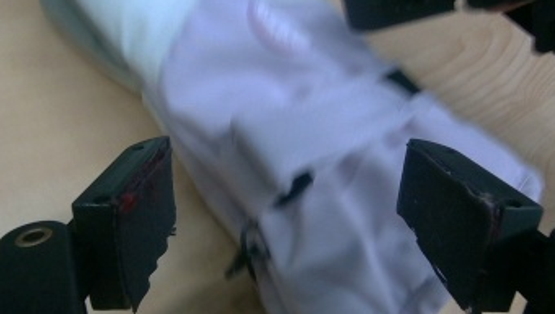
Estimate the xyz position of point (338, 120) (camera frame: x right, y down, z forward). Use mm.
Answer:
(19, -11, 110)

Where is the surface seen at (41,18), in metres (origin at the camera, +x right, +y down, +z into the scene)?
(-0.140, -0.082, 0.199)

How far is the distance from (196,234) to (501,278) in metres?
0.124

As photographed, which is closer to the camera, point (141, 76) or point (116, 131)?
point (141, 76)

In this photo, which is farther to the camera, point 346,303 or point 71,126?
point 71,126

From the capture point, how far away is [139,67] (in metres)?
0.129

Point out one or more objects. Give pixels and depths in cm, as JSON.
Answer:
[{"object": "lilac cuff", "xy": [333, 200], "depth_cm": 10.4}]

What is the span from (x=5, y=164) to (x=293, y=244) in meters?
0.136

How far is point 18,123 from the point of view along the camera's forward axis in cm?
16.1

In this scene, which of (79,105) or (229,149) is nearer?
(229,149)

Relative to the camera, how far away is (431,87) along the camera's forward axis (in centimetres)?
26.6

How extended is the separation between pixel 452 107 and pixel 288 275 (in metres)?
0.212

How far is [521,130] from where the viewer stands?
26.6 cm

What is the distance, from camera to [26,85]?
173 mm

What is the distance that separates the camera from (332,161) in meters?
0.103

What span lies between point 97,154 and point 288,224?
0.111m

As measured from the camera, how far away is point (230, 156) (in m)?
0.107

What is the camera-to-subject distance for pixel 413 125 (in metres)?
0.121
